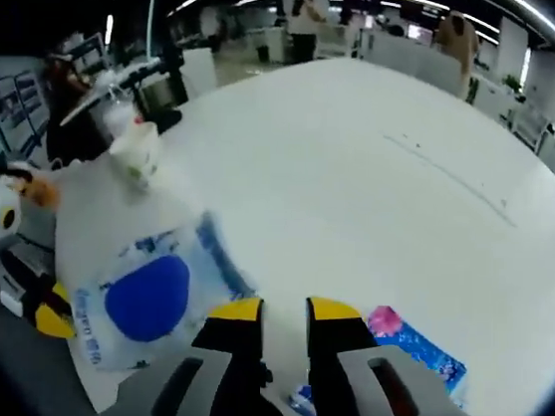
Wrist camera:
**Question:** The surface at (166, 328) to the blue tissue pack at (416, 343), how far in centimeters? A rough figure will do. Answer in a sentence.
**Answer:** Measured in 3D, the distance from the surface at (166, 328) to the blue tissue pack at (416, 343) is 21 cm.

**Question:** What's the camera depth reading for the surface at (326, 101) in centimeters? A rough figure will do. Answer in a sentence.
**Answer:** The distance from the camera to the surface at (326, 101) is 41 cm.

**Question:** camera to the surface at (233, 248) distance pls
Use centimeters. A rough figure will do. Answer in a sentence.
**Answer:** In this image, the depth of the surface at (233, 248) is roughly 20 cm.

**Question:** Can you tell me which is farther away, the surface at (247, 313) or the blue tissue pack at (416, 343)? Answer in a sentence.
**Answer:** From the camera's viewpoint, the farther of the surface at (247, 313) and the blue tissue pack at (416, 343) is the blue tissue pack at (416, 343).

**Question:** Of the surface at (166, 328) and the surface at (243, 165), is the latter farther from the camera? Yes or no?
**Answer:** yes

